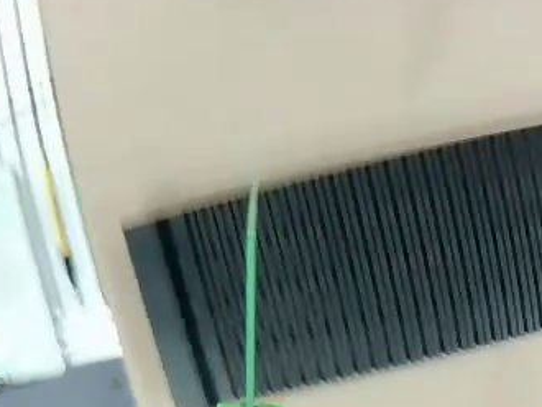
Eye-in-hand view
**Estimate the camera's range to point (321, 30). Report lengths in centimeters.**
50.7 cm

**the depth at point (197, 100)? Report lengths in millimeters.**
517 mm

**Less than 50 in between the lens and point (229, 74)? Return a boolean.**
true

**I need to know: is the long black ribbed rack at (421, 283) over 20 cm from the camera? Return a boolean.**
true

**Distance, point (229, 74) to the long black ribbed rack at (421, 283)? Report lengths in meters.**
0.246 m

